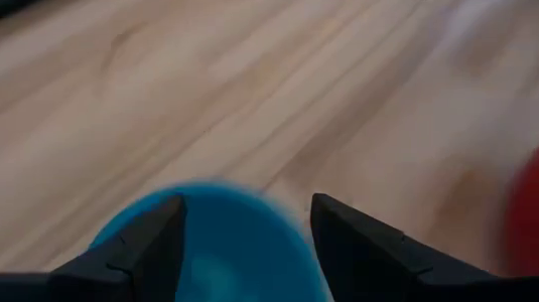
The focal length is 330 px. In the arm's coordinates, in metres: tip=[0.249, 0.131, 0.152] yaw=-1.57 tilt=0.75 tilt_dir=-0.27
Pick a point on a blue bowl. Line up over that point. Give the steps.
Blue bowl: pixel (224, 263)
Going straight down, the gripper lands at: (193, 248)
Gap right in the picture ≈ 0.024 m
Gap up in the picture ≈ -0.010 m
Picture right, in the arm's axes = (cos(yaw), sin(yaw)) = (cos(-1.57), sin(-1.57)) = (0.001, -1.000)
Picture up, in the arm's axes = (-sin(yaw), cos(yaw)) = (1.000, 0.001)
Move = gap right × picture right + gap up × picture up = 0.024 × (0.001, -1.000) + (-0.010) × (1.000, 0.001) = (-0.010, -0.024) m
Goal = tip + move = (0.249, 0.131) + (-0.010, -0.024) = (0.239, 0.107) m
Distance to move = √((-0.010)² + (-0.024)²) = 0.026 m
Lined up to begin with (within 0.02 m)? 0.026 ≥ 0.02, so no
